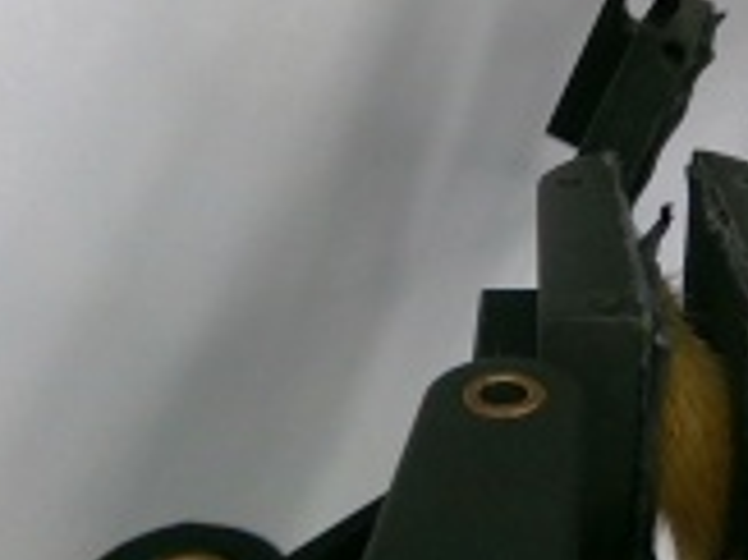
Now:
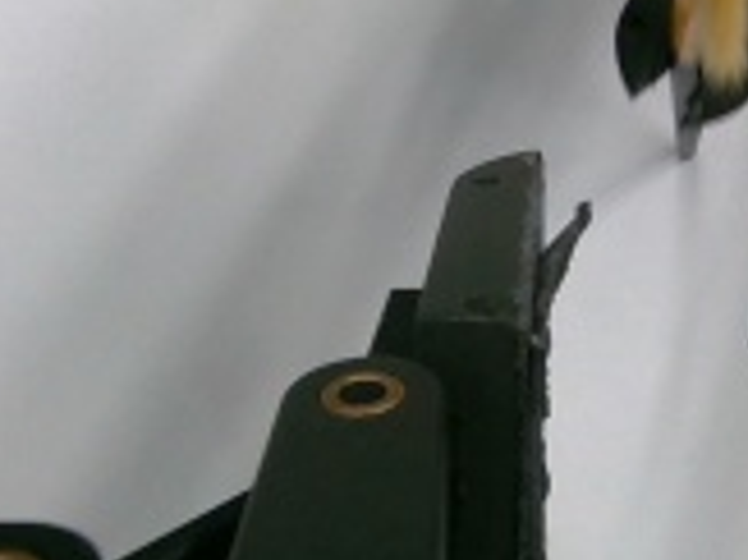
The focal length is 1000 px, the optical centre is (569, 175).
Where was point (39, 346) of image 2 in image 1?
out of view
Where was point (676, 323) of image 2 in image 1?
hidden
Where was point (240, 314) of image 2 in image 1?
[164, 400]
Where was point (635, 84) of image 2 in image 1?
moved
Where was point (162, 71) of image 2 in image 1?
[65, 141]
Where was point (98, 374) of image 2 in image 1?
[17, 478]
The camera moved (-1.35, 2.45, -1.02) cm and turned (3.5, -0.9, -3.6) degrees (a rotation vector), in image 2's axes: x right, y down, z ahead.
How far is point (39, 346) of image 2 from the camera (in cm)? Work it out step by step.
Same point in image 1: out of view, so can't triangulate
Estimated depth: about 20.8 cm
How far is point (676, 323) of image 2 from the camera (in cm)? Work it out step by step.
Same point in image 1: hidden, so can't triangulate
Estimated depth: about 24.0 cm
